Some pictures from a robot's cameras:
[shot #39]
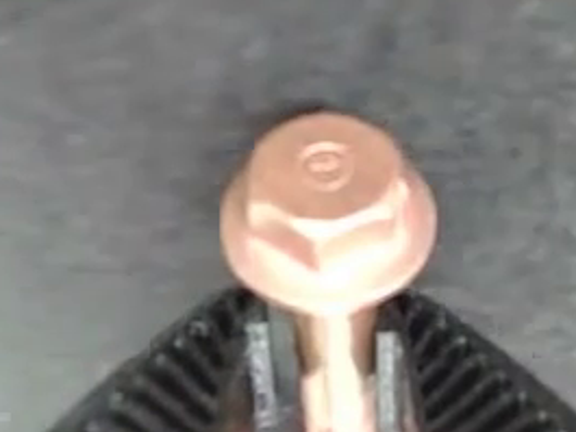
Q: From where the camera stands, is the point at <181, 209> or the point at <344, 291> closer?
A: The point at <344, 291>.
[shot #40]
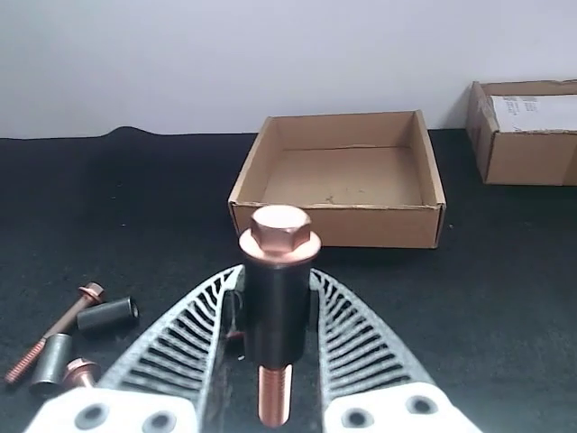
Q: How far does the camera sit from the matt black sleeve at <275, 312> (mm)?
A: 118 mm.
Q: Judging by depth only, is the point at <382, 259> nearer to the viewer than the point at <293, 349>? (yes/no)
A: No.
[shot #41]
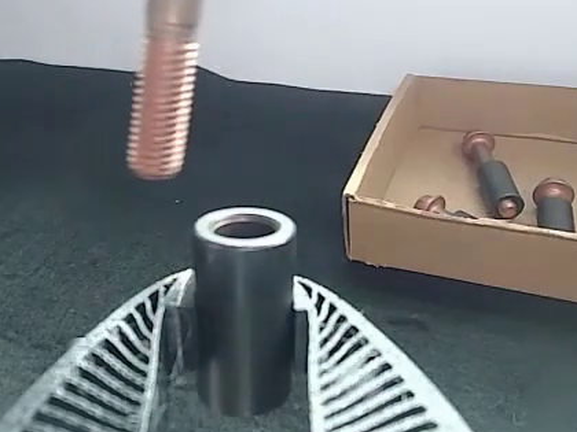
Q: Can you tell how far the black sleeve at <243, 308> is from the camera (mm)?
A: 116 mm.
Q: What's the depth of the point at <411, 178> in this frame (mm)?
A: 377 mm.
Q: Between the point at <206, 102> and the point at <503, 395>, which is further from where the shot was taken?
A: The point at <206, 102>.
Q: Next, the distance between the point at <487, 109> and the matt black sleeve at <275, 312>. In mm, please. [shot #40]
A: 309 mm.
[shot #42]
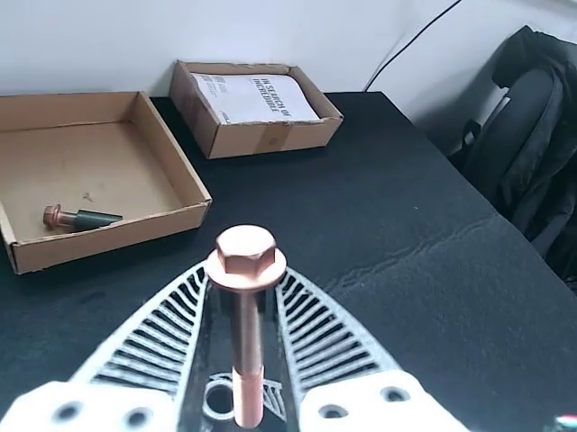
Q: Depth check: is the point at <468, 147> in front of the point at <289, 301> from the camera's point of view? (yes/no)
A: No.
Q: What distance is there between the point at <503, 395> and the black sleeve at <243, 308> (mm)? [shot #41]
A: 184 mm.
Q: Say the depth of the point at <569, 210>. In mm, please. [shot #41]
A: 321 mm.
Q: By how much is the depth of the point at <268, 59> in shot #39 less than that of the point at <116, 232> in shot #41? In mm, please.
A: 266 mm.
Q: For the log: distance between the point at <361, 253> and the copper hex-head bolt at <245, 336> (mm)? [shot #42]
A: 332 mm.
